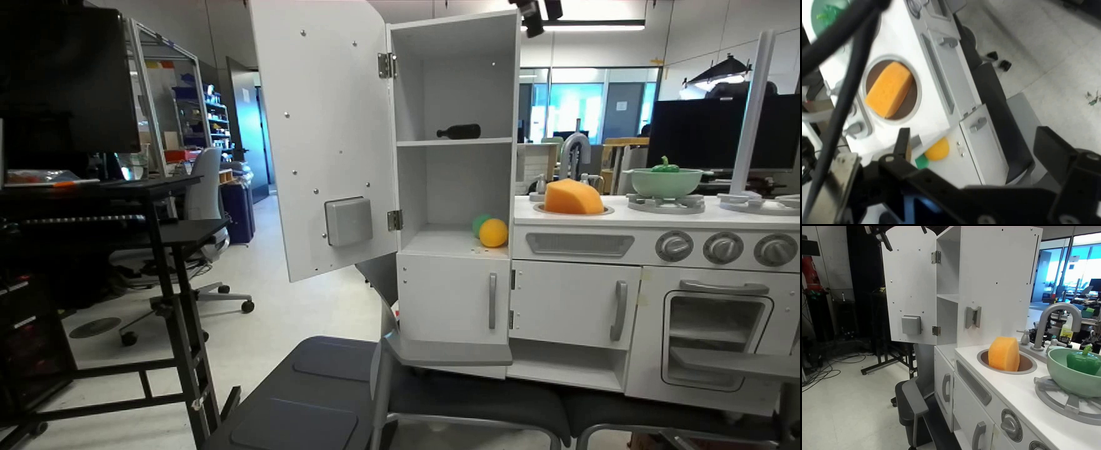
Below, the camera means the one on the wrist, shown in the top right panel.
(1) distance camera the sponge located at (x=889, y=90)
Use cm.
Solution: 47.7 cm
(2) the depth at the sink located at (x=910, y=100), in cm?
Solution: 51.9 cm
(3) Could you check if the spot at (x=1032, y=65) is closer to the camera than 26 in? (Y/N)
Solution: N
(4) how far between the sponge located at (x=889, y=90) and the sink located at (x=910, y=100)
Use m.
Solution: 0.059 m
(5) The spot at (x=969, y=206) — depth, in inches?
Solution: 3.0 in
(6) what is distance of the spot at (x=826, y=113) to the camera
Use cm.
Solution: 50.3 cm
